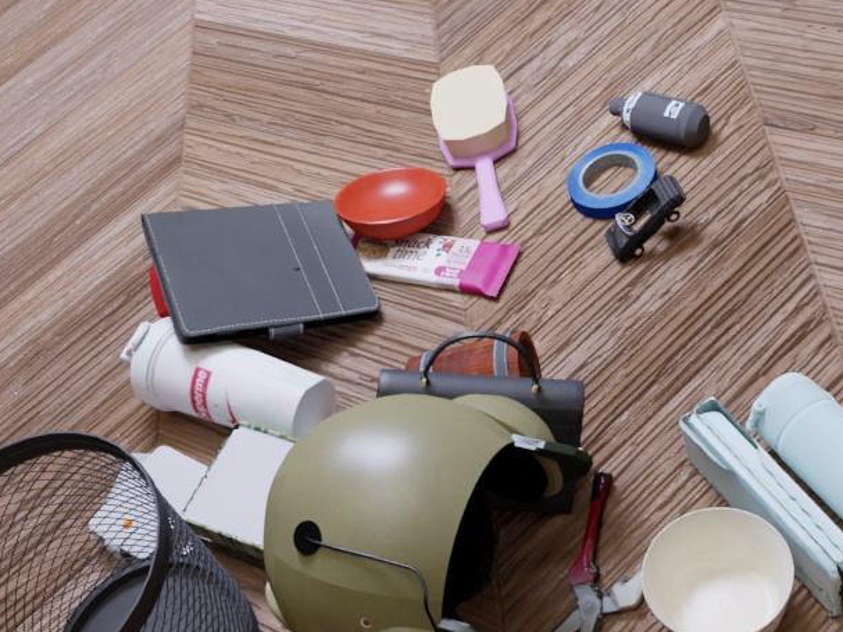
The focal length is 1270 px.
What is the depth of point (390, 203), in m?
1.343
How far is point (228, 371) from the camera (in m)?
1.203
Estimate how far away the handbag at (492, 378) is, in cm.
104.5
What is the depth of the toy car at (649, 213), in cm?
124.5
